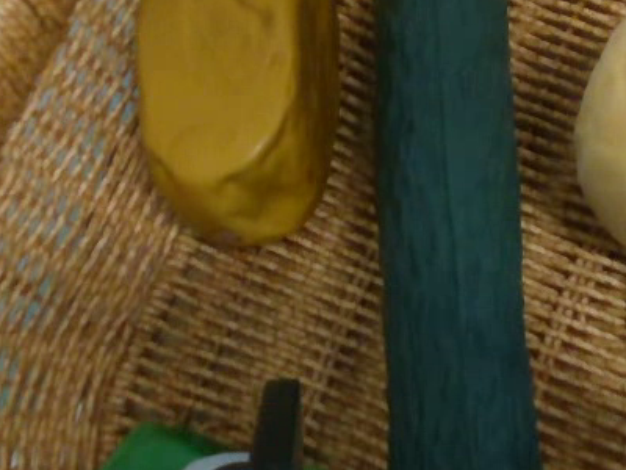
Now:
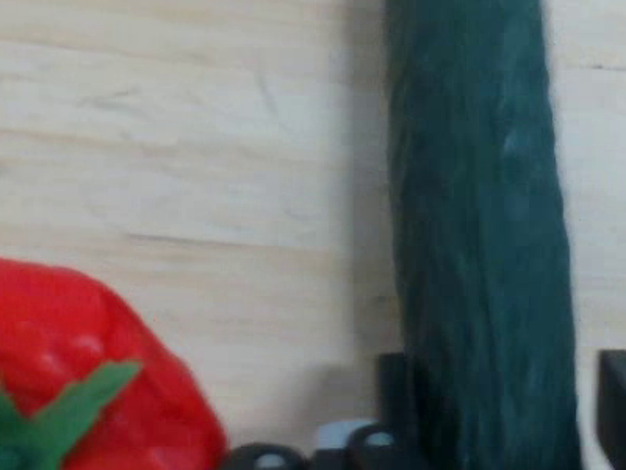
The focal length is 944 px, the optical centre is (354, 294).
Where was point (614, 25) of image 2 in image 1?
out of view
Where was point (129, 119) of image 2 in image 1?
out of view
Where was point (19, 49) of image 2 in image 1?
out of view
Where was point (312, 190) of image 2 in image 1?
out of view
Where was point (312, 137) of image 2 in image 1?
out of view
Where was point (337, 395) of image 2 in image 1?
out of view
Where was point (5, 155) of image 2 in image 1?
out of view
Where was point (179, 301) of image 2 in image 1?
out of view
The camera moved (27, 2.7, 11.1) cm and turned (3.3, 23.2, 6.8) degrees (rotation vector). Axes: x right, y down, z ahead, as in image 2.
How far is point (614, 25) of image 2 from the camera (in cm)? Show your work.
Same point in image 1: out of view, so can't triangulate
Depth by eye ~ 27.0 cm
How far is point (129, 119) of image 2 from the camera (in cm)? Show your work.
Same point in image 1: out of view, so can't triangulate
Depth by eye ~ 23.1 cm
